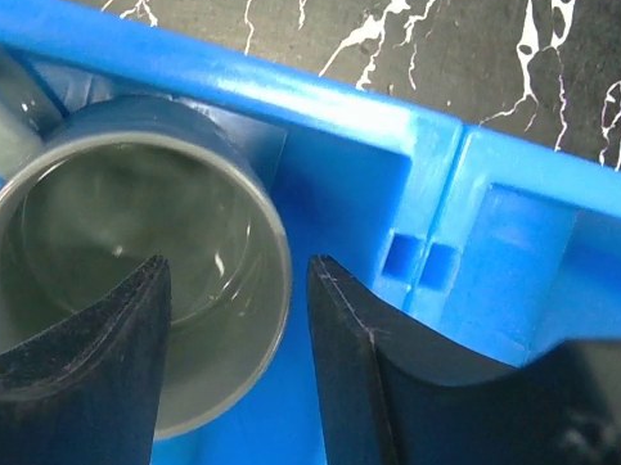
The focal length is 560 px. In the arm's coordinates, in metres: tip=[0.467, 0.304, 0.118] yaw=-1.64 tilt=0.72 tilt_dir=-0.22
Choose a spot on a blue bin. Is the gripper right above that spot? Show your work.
Blue bin: pixel (531, 249)
Where the gripper would land: (202, 217)
Error right in the picture ≈ 0.164 m
Error up in the picture ≈ -0.031 m
Picture right, in the arm's axes = (cos(yaw), sin(yaw)) = (cos(-1.64), sin(-1.64)) = (-0.069, -0.998)
Picture up, in the arm's axes = (-sin(yaw), cos(yaw)) = (0.998, -0.069)
Move = error right × picture right + error up × picture up = 0.164 × (-0.069, -0.998) + (-0.031) × (0.998, -0.069) = (-0.042, -0.162) m
New position = tip + move = (0.467, 0.304) + (-0.042, -0.162) = (0.425, 0.142) m
Length of the move = √((-0.042)² + (-0.162)²) = 0.167 m
Lined up (within 0.02 m)? 0.167 ≥ 0.02, so no
